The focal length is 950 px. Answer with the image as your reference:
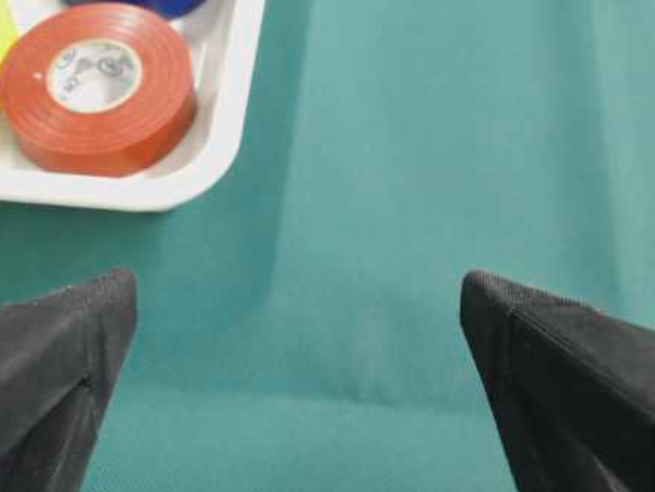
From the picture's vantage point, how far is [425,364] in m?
0.318

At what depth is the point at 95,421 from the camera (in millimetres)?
146

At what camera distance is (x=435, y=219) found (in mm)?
349

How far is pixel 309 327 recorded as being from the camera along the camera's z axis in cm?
32.4

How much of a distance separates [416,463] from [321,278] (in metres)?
0.073

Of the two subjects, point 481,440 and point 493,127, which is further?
point 493,127

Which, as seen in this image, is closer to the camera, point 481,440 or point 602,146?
point 481,440

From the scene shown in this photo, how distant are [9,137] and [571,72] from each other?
0.225 metres

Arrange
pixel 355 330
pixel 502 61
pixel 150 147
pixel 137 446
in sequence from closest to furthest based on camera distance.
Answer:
pixel 137 446, pixel 355 330, pixel 150 147, pixel 502 61

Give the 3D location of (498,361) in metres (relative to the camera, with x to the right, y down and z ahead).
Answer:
(0.027, 0.018, 0.149)

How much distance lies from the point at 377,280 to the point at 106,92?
126mm

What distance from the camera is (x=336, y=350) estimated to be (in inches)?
12.60

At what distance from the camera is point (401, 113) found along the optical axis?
14.75 inches

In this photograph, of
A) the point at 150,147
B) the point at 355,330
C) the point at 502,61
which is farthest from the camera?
the point at 502,61

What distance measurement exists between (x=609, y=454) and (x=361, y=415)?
0.203 meters

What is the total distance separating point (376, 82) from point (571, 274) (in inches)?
4.32

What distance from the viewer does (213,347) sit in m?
0.320

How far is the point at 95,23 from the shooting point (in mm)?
370

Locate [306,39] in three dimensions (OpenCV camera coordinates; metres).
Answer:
(-0.009, -0.086, 0.394)

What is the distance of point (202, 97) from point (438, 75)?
96 millimetres

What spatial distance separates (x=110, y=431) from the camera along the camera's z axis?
0.993 ft

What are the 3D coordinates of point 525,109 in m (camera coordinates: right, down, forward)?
(0.077, -0.054, 0.377)
